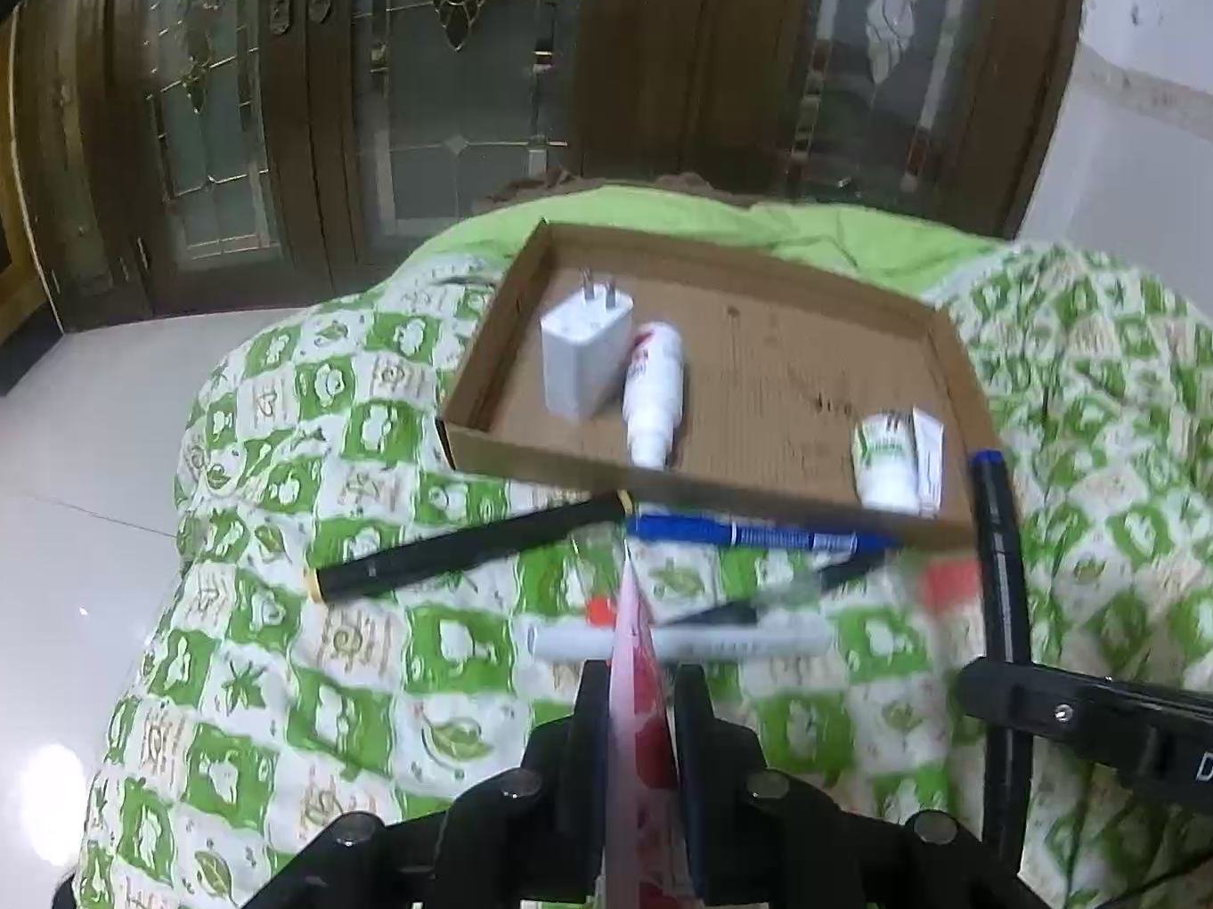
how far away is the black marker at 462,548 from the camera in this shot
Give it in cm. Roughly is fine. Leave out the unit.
22
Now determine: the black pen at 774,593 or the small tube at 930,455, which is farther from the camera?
small tube
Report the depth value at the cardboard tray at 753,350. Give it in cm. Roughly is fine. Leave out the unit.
33
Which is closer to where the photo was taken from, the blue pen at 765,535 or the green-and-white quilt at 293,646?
green-and-white quilt
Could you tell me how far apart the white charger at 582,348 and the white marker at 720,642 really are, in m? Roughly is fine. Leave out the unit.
0.14
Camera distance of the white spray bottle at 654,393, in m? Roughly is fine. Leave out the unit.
0.26
